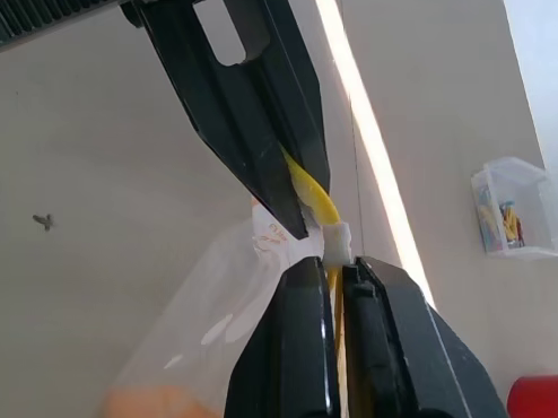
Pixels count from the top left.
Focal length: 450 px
the point at <525, 133> z-depth ... 25 in
distant one of the point at <343, 105>, the point at <297, 171> ... the point at <343, 105>
the point at <364, 316> depth from viewpoint ... 3 in
front-most of the point at <81, 18>, the point at <447, 331> ... the point at <447, 331>
measured distance the point at <343, 105> to the point at <364, 316> ... 13 in
depth of the point at <447, 375> ... 2 in
the point at <81, 18> → the point at <297, 171> length ... 3 in
